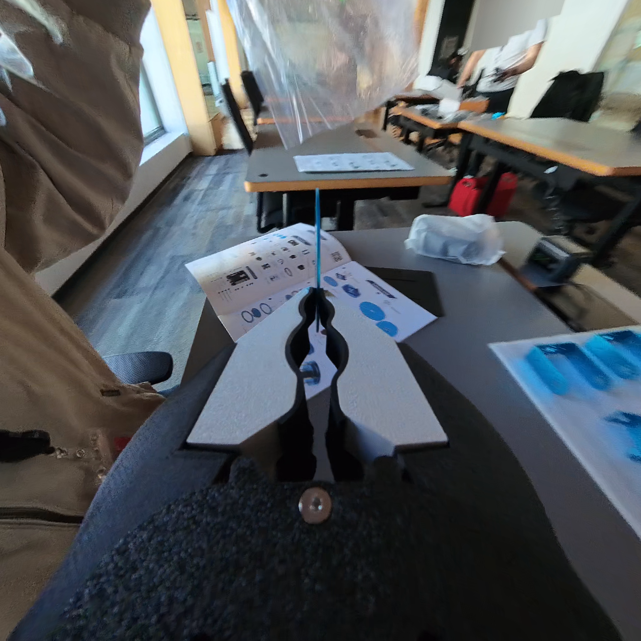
Check which of the printed sheet at [354, 162] and the booklet at [294, 274] is farther from the camera. In terms of distance to the camera, between the printed sheet at [354, 162] and the booklet at [294, 274] the larger belongs to the printed sheet.
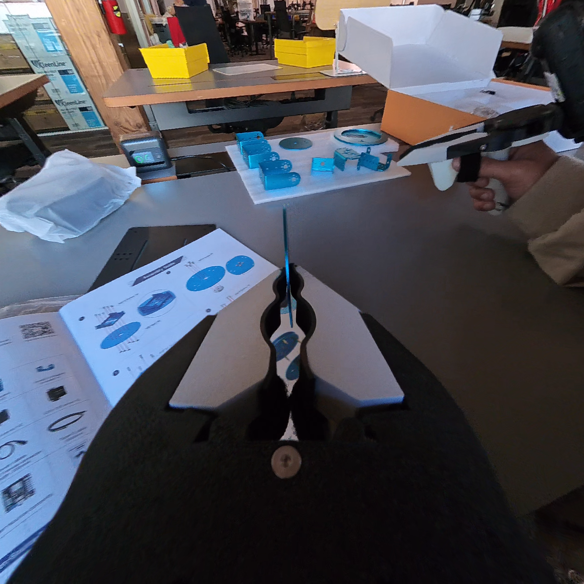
Check which of the white plastic bag at [63, 196] and the open illustrated booklet at [158, 300] is farther from the camera. In terms of distance to the camera, between the white plastic bag at [63, 196] and the open illustrated booklet at [158, 300] the larger belongs to the white plastic bag.
